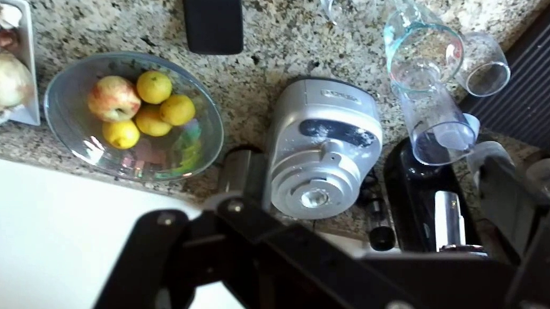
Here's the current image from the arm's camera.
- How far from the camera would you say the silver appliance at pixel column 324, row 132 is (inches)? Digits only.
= 26.3
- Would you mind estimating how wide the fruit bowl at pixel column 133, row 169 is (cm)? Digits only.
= 29.1
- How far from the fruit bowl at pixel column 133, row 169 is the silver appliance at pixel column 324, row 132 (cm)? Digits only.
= 36.6
